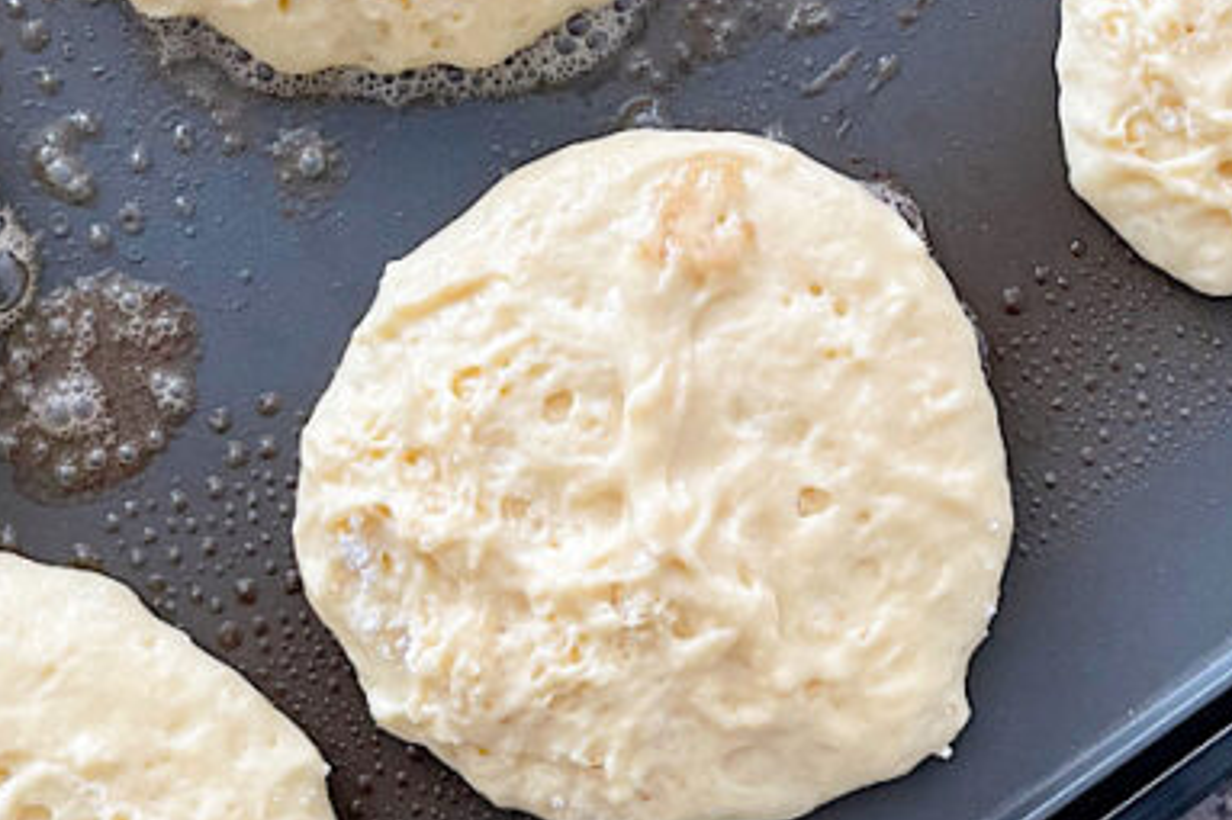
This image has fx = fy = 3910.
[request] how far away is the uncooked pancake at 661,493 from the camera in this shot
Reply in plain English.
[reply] The camera's distance to the uncooked pancake at 661,493 comes out to 0.557 m.
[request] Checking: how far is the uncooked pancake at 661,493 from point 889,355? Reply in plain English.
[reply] A straight line from the uncooked pancake at 661,493 to point 889,355 would be 0.039 m long.
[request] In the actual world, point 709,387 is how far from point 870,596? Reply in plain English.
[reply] The straight-line distance between point 709,387 and point 870,596 is 0.038 m.
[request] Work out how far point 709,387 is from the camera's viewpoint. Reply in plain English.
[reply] The range from the camera to point 709,387 is 0.563 m.
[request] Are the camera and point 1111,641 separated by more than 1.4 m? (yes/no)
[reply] No
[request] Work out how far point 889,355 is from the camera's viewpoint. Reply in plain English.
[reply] The camera sees point 889,355 at a depth of 0.568 m.
